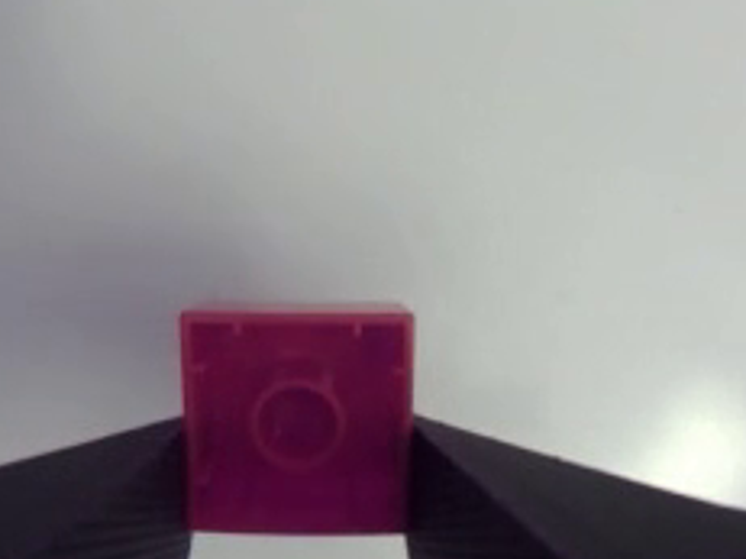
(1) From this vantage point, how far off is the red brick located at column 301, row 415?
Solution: 9.5 cm.
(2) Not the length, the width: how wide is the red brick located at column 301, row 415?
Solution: 3.1 cm.
